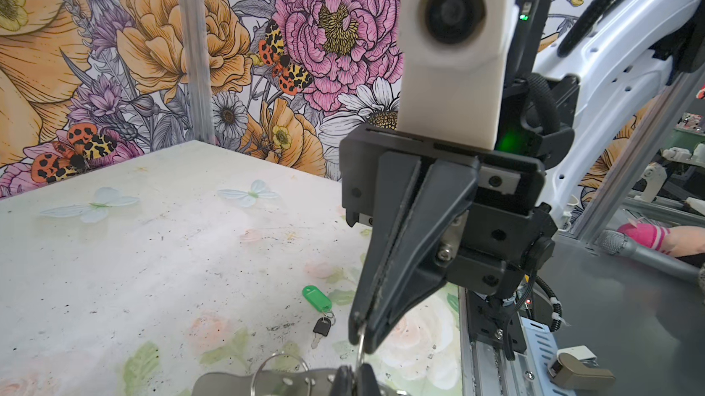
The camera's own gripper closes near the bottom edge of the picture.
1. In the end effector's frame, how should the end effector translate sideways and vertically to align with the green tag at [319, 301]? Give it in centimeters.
left by 5.0 centimeters / down by 17.0 centimeters
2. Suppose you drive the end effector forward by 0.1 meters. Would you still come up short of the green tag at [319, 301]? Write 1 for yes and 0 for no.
1
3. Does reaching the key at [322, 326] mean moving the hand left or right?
left
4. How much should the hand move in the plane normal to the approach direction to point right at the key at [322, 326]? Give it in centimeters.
left by 4.3 centimeters / down by 17.3 centimeters
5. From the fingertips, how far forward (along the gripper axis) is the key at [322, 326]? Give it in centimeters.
about 19.2 centimeters
